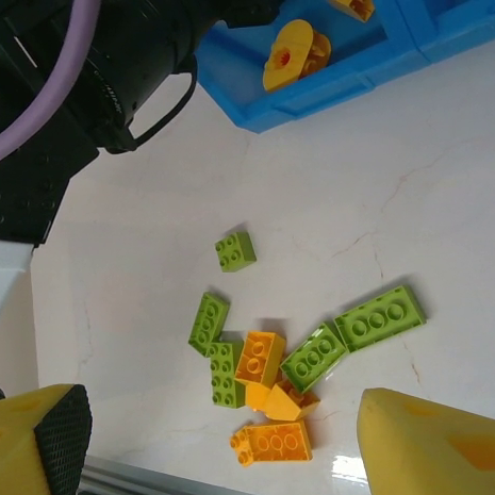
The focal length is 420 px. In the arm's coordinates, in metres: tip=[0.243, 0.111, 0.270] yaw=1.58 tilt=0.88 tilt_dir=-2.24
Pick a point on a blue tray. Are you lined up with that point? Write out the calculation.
Blue tray: pixel (408, 34)
Spot straight below the gripper: (482, 317)
Error right in the image: about -0.023 m
Error up in the image: about 0.177 m
Image right, in the arm's axes = (cos(yaw), sin(yaw)) = (cos(1.58), sin(1.58)) = (-0.009, 1.000)
Image up, in the arm's axes = (-sin(yaw), cos(yaw)) = (-1.000, -0.009)
Move = error right * image right + error up * image up = -0.023 * (-0.009, 1.000) + 0.177 * (-1.000, -0.009) = (-0.177, -0.025) m
Goal = tip + move = (0.243, 0.111) + (-0.177, -0.025) = (0.066, 0.086) m
Length of the move = sqrt((-0.177)^2 + (-0.025)^2) = 0.179 m
Lined up (within 0.02 m)? 0.179 >= 0.02, so no
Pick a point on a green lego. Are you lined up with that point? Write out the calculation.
Green lego: pixel (323, 350)
Spot straight below the gripper: (482, 317)
Error right in the image: about -0.116 m
Error up in the image: about -0.037 m
Image right, in the arm's axes = (cos(yaw), sin(yaw)) = (cos(1.58), sin(1.58)) = (-0.009, 1.000)
Image up, in the arm's axes = (-sin(yaw), cos(yaw)) = (-1.000, -0.009)
Move = error right * image right + error up * image up = -0.116 * (-0.009, 1.000) + (-0.037) * (-1.000, -0.009) = (0.038, -0.116) m
Goal = tip + move = (0.243, 0.111) + (0.038, -0.116) = (0.281, -0.005) m
Length of the move = sqrt(0.038^2 + (-0.116)^2) = 0.122 m
Lined up (within 0.02 m)? 0.122 >= 0.02, so no
